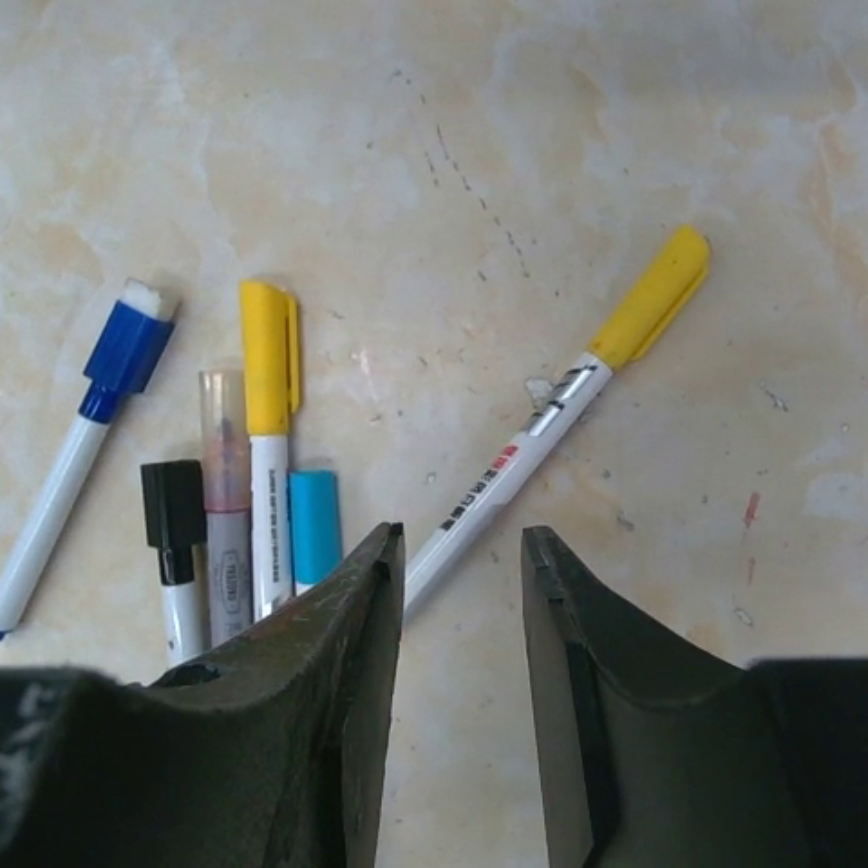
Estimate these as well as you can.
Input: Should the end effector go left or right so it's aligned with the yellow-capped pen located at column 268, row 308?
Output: Left.
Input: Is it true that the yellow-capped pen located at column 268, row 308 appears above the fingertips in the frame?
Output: Yes.
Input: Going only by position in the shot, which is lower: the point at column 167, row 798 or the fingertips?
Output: In the shot, the point at column 167, row 798 appears lower than the fingertips.
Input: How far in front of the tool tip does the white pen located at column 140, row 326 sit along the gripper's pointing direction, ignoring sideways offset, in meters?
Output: 0.065 m from the fingertips.
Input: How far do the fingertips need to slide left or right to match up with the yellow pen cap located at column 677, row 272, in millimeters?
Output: 55 mm to the right, more or less.
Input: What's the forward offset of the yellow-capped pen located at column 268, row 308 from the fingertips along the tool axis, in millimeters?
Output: The yellow-capped pen located at column 268, row 308 is 69 mm ahead.
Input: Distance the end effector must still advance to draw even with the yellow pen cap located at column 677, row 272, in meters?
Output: 0.073 m along the approach axis.
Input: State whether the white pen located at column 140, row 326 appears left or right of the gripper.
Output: Left for the white pen located at column 140, row 326.
